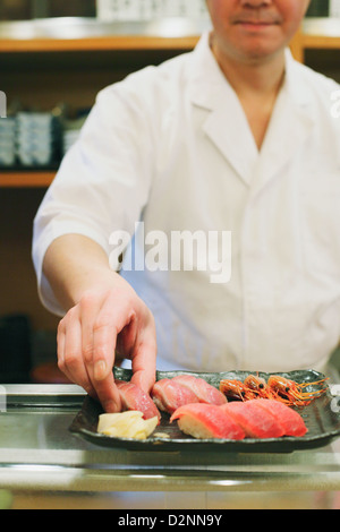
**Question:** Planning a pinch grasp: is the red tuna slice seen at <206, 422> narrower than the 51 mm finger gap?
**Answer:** Yes.

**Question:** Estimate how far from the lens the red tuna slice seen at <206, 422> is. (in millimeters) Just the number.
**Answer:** 843

